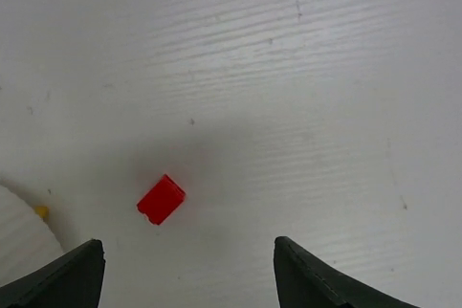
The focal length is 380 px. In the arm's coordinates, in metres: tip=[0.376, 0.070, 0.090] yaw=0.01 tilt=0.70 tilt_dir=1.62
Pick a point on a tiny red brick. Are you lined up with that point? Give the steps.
Tiny red brick: pixel (160, 199)
Going straight down, the gripper lands at: (196, 214)
Gap right in the picture ≈ -0.018 m
Gap up in the picture ≈ 0.010 m
Picture right, in the arm's axes = (cos(yaw), sin(yaw)) = (cos(0.01), sin(0.01)) = (1.000, 0.010)
Picture up, in the arm's axes = (-sin(yaw), cos(yaw)) = (-0.010, 1.000)
Move = gap right * picture right + gap up * picture up = -0.018 * (1.000, 0.010) + 0.010 * (-0.010, 1.000) = (-0.018, 0.010) m
Target = tip + move = (0.376, 0.070) + (-0.018, 0.010) = (0.358, 0.080) m
Length of the move = sqrt((-0.018)^2 + 0.010^2) = 0.021 m
Lined up (within 0.02 m)? 0.021 >= 0.02, so no
